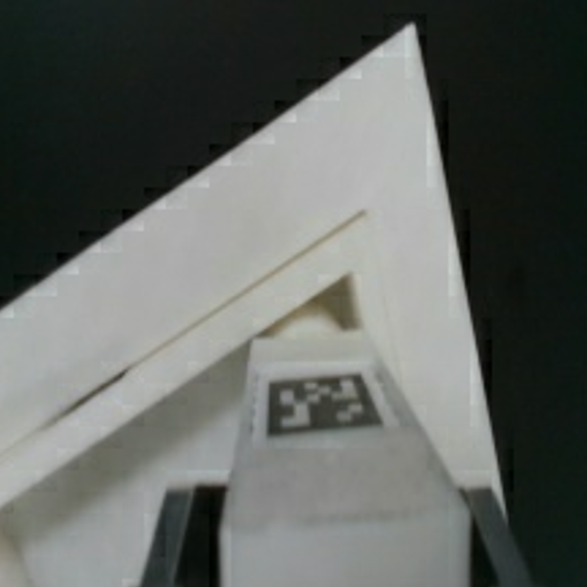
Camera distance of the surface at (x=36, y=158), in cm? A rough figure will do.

approx. 14 cm

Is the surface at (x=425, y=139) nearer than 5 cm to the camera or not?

nope

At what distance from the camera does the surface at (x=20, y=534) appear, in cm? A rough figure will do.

approx. 15 cm

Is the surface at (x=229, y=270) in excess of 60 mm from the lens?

yep

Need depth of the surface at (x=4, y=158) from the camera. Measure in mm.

approx. 137 mm

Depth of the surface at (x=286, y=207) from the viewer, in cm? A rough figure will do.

approx. 11 cm

